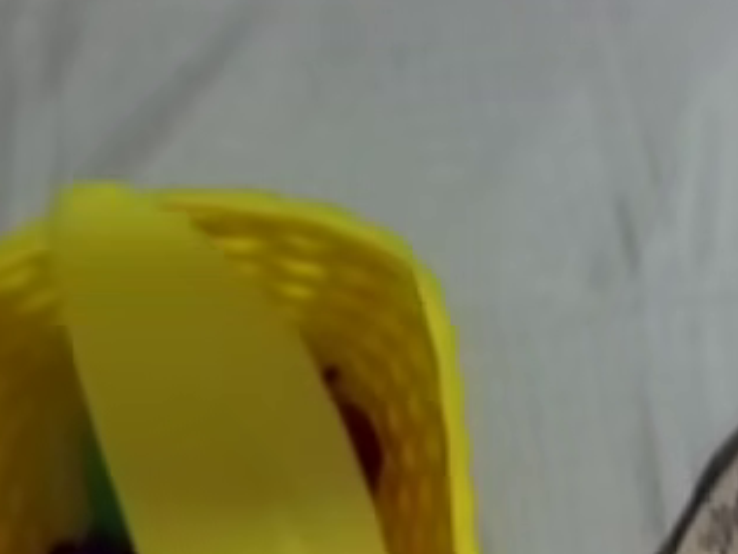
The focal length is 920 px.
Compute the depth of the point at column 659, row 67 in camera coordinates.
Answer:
about 16.9in
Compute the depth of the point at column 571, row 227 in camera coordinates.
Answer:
about 16.1in
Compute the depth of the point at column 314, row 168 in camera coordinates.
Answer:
about 16.3in
